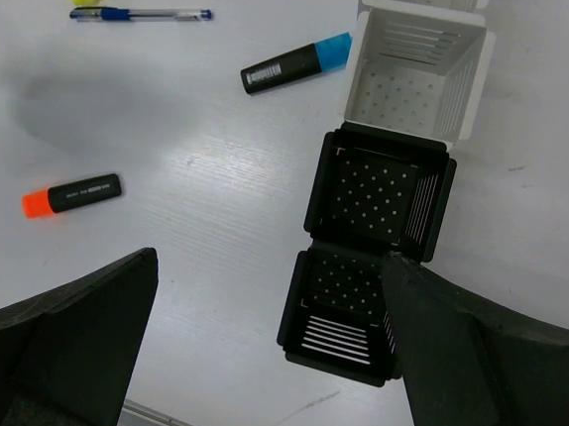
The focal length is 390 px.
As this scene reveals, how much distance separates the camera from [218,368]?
1.275 feet

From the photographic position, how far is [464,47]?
274mm

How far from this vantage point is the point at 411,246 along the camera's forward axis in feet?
0.962

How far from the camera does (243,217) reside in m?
0.377

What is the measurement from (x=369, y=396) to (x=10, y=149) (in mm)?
450

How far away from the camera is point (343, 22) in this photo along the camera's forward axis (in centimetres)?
35.4

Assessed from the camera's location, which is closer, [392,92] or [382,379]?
[382,379]

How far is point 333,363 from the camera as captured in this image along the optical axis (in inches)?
10.53

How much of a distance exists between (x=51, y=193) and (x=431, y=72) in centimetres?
38.6

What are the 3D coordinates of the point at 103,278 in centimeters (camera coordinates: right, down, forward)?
(-5.1, 1.9, 10.9)

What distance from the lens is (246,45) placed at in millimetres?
369

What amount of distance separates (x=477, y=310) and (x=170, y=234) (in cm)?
34.1

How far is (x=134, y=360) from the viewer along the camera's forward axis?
5.03 inches

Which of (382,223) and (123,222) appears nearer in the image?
(382,223)

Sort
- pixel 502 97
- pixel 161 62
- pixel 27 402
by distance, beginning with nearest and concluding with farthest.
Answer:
1. pixel 27 402
2. pixel 502 97
3. pixel 161 62

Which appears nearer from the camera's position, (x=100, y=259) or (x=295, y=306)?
(x=295, y=306)

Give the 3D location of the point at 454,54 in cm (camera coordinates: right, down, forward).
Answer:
(12.9, -12.0, 29.2)

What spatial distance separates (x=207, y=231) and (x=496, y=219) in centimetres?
26.6

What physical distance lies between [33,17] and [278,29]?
26.5 centimetres

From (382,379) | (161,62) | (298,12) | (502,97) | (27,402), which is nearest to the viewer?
(27,402)

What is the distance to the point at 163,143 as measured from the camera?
387mm

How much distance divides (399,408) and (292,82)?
321 millimetres

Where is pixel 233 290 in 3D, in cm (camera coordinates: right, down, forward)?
(-5.0, 7.6, 38.2)
